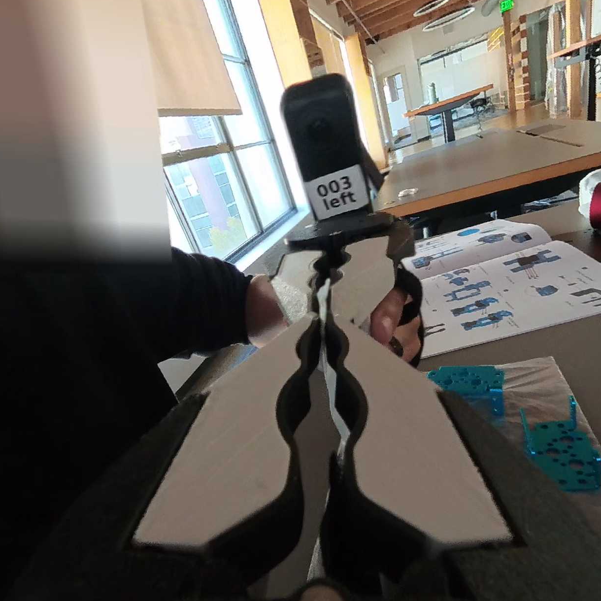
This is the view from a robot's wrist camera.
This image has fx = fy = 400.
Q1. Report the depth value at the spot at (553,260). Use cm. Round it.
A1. About 49 centimeters from the camera.

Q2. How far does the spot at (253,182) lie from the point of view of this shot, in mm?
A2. I'd estimate 4412 millimeters.

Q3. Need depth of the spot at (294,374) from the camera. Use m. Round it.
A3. The camera is 0.10 meters from the spot at (294,374).

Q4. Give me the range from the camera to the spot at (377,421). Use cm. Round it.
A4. It's 8 centimeters away.

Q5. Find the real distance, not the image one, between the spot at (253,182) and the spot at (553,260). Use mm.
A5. The distance is about 4163 millimeters.

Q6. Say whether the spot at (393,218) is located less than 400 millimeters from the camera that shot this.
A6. Yes

